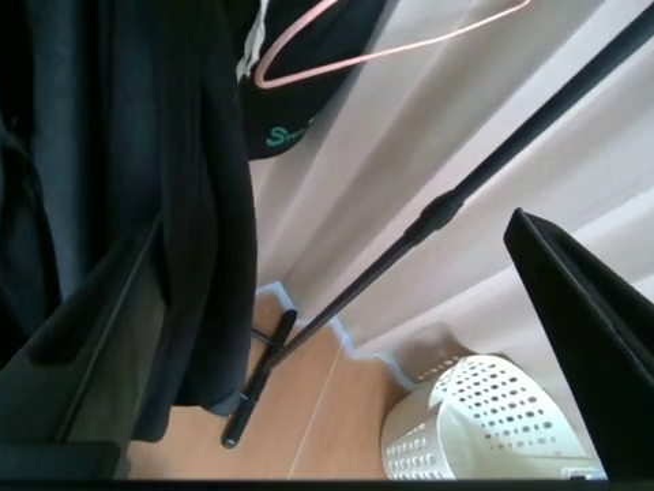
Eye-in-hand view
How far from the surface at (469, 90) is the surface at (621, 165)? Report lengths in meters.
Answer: 0.233 m
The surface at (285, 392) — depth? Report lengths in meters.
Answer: 1.186 m
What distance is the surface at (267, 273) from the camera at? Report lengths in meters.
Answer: 1.202 m
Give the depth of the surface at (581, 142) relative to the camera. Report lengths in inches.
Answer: 25.5 in
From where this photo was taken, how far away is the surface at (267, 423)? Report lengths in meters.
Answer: 1.125 m
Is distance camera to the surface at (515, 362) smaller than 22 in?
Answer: nope
